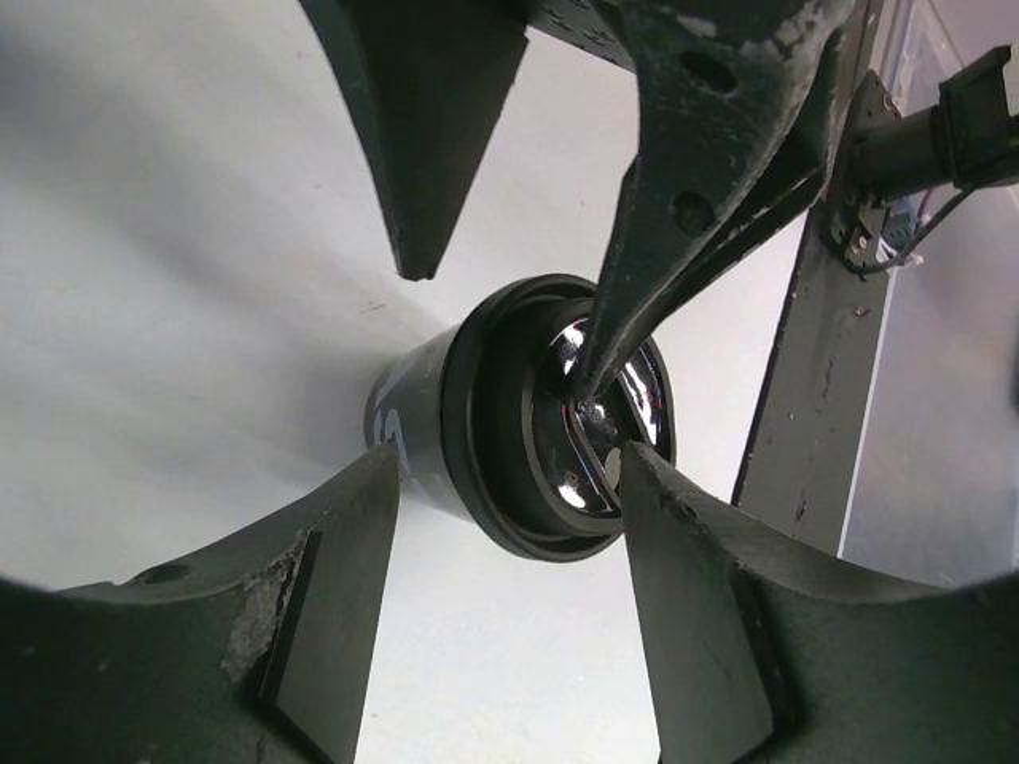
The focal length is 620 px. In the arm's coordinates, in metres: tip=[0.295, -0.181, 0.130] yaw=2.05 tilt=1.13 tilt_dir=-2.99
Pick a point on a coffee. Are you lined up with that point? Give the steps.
Coffee: pixel (480, 417)
Spot straight below the gripper: (448, 464)
Error right in the image ≈ 0.008 m
Error up in the image ≈ 0.014 m
Image right, in the arm's axes = (cos(yaw), sin(yaw)) = (cos(2.05), sin(2.05)) = (-0.461, 0.887)
Image up, in the arm's axes = (-sin(yaw), cos(yaw)) = (-0.887, -0.461)
Move = error right · image right + error up · image up = 0.008 · (-0.461, 0.887) + 0.014 · (-0.887, -0.461) = (-0.016, 0.001) m
New position = tip + move = (0.295, -0.181) + (-0.016, 0.001) = (0.279, -0.180) m
Length of the move = √((-0.016)² + 0.001²) = 0.016 m
Lined up (within 0.02 m)? 0.016 < 0.02, so yes
